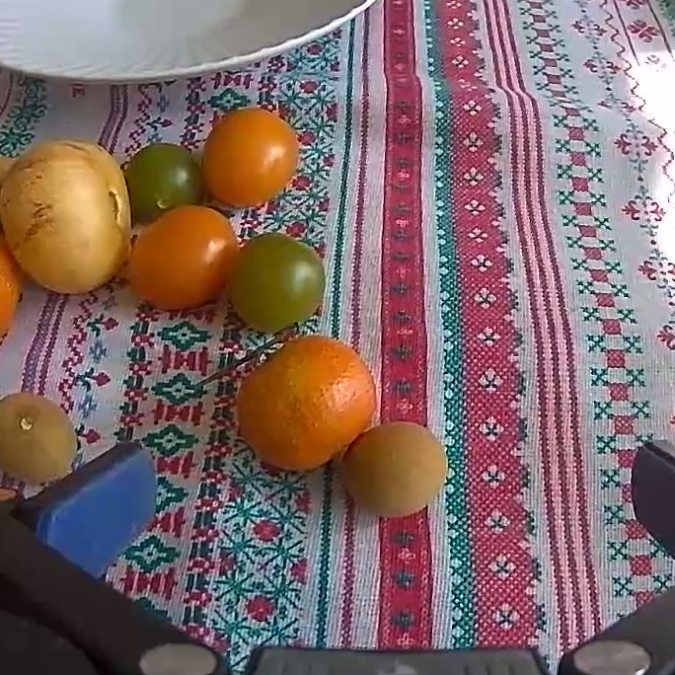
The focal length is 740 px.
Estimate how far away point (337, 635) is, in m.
0.17
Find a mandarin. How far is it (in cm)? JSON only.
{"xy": [305, 402], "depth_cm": 18.4}
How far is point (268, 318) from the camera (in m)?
0.22
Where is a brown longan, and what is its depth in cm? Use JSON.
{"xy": [393, 469], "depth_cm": 18.5}
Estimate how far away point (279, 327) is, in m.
0.22
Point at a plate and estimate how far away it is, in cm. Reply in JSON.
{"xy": [42, 41], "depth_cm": 27.1}
